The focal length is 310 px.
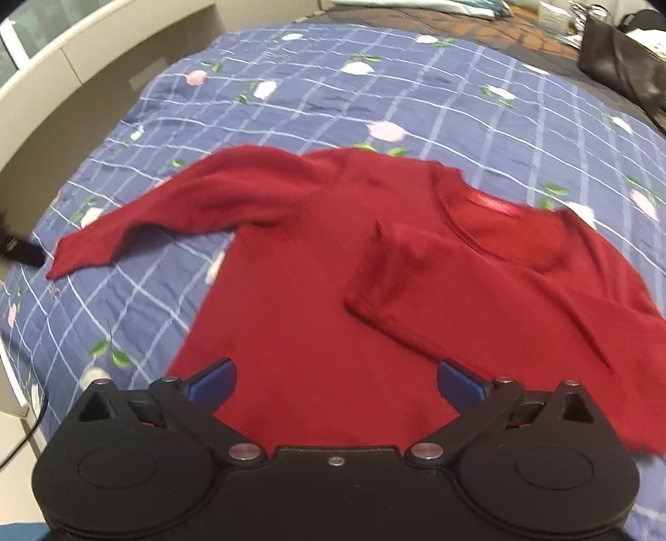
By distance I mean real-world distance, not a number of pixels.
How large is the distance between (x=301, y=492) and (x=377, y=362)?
18.0 cm

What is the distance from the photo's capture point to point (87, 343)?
26.4 centimetres

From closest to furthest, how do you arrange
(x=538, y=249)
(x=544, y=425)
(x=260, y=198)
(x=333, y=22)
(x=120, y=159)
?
1. (x=544, y=425)
2. (x=538, y=249)
3. (x=260, y=198)
4. (x=120, y=159)
5. (x=333, y=22)

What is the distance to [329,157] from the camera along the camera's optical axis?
32.3 cm

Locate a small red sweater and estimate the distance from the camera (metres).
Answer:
(316, 266), 0.263 metres

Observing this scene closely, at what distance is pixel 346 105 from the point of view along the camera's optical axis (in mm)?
387

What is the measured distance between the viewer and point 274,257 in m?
0.272

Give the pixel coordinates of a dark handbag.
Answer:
[620,70]

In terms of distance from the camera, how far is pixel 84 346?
0.261m

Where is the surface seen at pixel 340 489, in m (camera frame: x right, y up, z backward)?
(0.001, -0.035, -0.047)

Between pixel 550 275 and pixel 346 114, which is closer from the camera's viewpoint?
pixel 550 275

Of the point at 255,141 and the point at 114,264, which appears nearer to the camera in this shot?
the point at 114,264

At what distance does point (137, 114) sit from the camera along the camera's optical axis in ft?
1.667

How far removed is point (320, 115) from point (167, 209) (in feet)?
0.795

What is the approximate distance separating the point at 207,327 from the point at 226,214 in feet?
0.401

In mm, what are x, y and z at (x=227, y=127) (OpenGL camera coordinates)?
(-167, 244, -410)

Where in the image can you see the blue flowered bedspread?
(374, 83)

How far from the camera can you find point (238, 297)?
10.18 inches

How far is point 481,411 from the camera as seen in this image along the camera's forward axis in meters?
0.070

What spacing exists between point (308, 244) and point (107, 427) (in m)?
0.234
